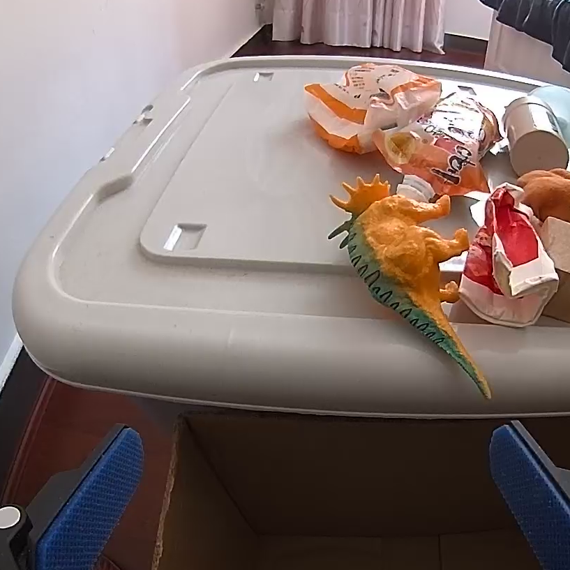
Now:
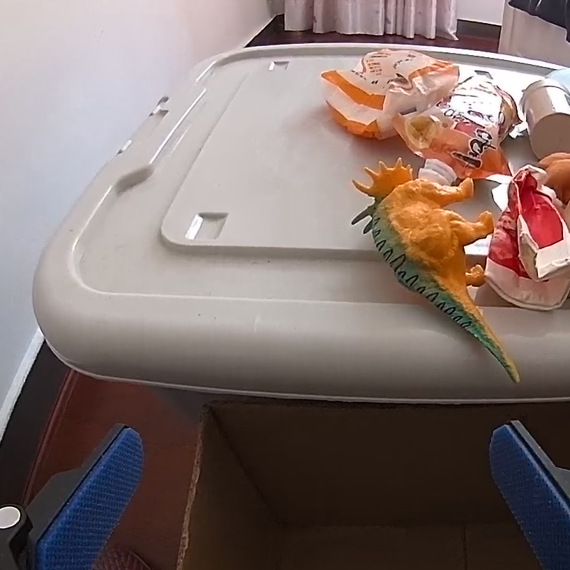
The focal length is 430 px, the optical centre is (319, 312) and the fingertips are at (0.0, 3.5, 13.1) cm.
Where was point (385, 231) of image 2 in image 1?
[361, 247]
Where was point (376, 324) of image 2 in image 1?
[349, 339]
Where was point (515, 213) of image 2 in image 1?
[491, 230]
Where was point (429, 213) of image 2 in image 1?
[404, 229]
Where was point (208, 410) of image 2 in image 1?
[183, 420]
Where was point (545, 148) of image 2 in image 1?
[525, 165]
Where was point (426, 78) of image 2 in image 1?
[408, 94]
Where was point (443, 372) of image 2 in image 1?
[415, 387]
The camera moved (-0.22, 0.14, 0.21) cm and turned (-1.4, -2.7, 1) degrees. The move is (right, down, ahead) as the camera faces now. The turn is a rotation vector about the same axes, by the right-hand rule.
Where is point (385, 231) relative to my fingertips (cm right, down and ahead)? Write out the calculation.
In image 1: (361, 247)
Lens distortion: small
Corrected for the turn = (361, 247) rotated by (1.4, 2.7, -1) degrees = (381, 235)
Disparity in x = 381 - 385 = -4 px, too small to triangulate
Estimated depth: about 18.3 cm
Right of the camera = (x - centre x) * depth / focal length = (385 - 319) * 18.3 / 430 = 2.8 cm
Down from the camera = (y - centre y) * depth / focal length = (231 - 312) * 18.3 / 430 = -3.4 cm
Offset = (right, down, depth) - fingertips = (2.8, -3.4, 18.3) - (0.0, 3.5, 13.1) = (2.8, -6.9, 5.2) cm
Between the fingers? no
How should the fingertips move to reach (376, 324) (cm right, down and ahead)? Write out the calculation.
In image 1: (349, 339)
Lens distortion: small
Corrected for the turn = (349, 339) rotated by (1.4, 2.7, -1) degrees = (370, 328)
Disparity in x = 370 - 376 = -6 px, too small to triangulate
Estimated depth: about 17.8 cm
Right of the camera = (x - centre x) * depth / focal length = (376 - 319) * 17.8 / 430 = 2.4 cm
Down from the camera = (y - centre y) * depth / focal length = (324 - 312) * 17.8 / 430 = 0.5 cm
Offset = (right, down, depth) - fingertips = (2.4, 0.5, 17.8) - (0.0, 3.5, 13.1) = (2.4, -3.0, 4.7) cm
Between the fingers? no
